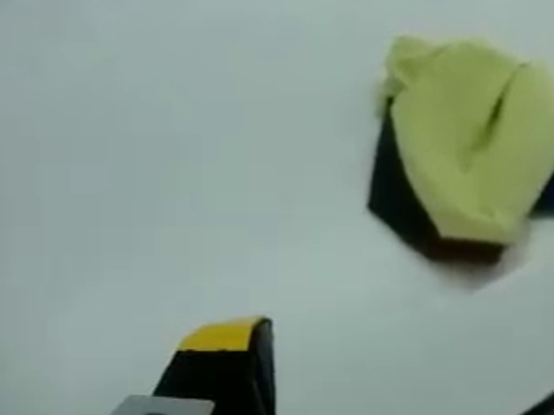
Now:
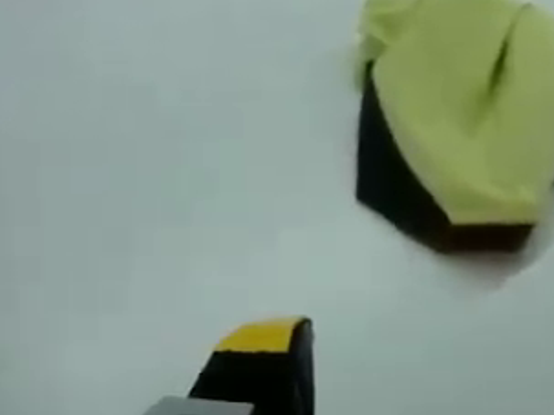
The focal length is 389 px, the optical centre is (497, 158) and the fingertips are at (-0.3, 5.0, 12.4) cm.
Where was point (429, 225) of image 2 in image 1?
[424, 236]
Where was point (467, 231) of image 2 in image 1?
[453, 244]
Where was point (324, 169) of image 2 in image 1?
[343, 181]
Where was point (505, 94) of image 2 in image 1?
[496, 138]
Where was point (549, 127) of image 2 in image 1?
[529, 169]
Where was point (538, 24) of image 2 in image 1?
[531, 82]
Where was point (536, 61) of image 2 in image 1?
[525, 114]
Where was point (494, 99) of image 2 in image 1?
[487, 142]
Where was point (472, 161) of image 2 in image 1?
[464, 190]
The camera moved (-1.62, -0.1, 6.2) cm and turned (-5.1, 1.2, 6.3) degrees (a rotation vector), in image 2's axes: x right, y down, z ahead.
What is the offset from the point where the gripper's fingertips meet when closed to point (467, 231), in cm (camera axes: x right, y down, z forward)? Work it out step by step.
In image 1: (453, 244)
Lens distortion: too large to triangulate
Depth by eye ~ 24.4 cm
Right of the camera = (x - centre x) * depth / focal length = (467 - 497) * 24.4 / 389 = -1.9 cm
Down from the camera = (y - centre y) * depth / focal length = (231 - 158) * 24.4 / 389 = 4.6 cm
From the fingertips = (right, down, depth) - fingertips = (-1.9, 4.6, 24.4) - (-0.3, 5.0, 12.4) = (-1.6, -0.4, 12.0) cm
Is that point where the fingertips would close? no
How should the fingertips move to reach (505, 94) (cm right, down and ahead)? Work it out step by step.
In image 1: (496, 138)
Lens distortion: small
With the camera's turn undone = (496, 138) rotated by (5.1, -1.2, -6.3) degrees = (484, 104)
Disparity in x = 484 - 505 = -21 px
Pixels from centre = 484 - 497 = -13 px
Depth = (focal length * move right - pixels from centre * move ahead) / disparity = (389 * (-1.62) - (-13) * 6.2) / (-21) = (-630.18 - (-80.6)) / (-21) = -549.58 / (-21) = 26.2 cm
Right of the camera = (x - centre x) * depth / focal length = (505 - 497) * 26.2 / 389 = 0.5 cm
Down from the camera = (y - centre y) * depth / focal length = (94 - 158) * 26.2 / 389 = -4.3 cm
From the fingertips = (right, down, depth) - fingertips = (0.5, -4.3, 26.2) - (-0.3, 5.0, 12.4) = (0.8, -9.3, 13.8) cm
Is that point where the fingertips would close? no
